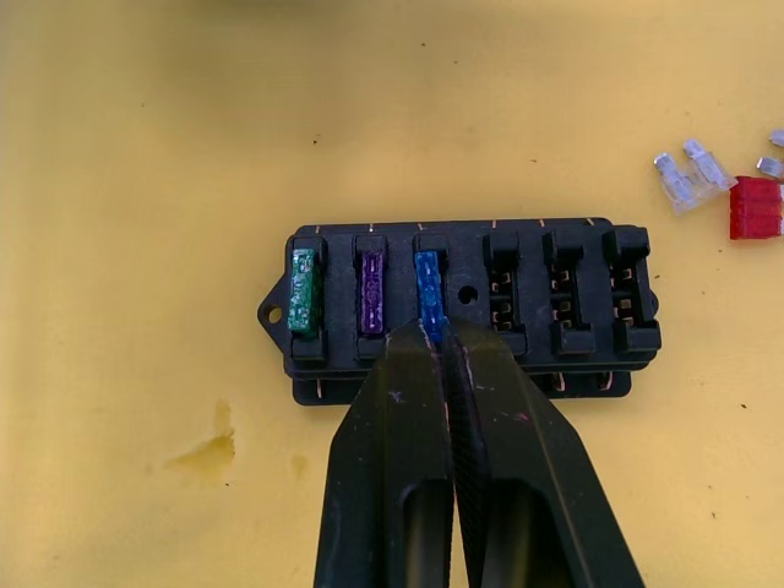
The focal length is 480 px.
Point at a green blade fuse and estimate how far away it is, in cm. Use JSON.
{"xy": [304, 290], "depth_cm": 12.9}
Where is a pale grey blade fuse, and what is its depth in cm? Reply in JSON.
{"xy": [681, 179], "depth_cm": 15.5}
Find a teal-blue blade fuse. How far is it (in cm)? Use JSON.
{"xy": [428, 286], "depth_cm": 12.2}
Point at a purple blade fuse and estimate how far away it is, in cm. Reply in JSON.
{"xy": [371, 290], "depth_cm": 13.3}
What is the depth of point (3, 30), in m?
0.16
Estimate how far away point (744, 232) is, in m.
0.15
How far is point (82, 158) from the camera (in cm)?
15.6
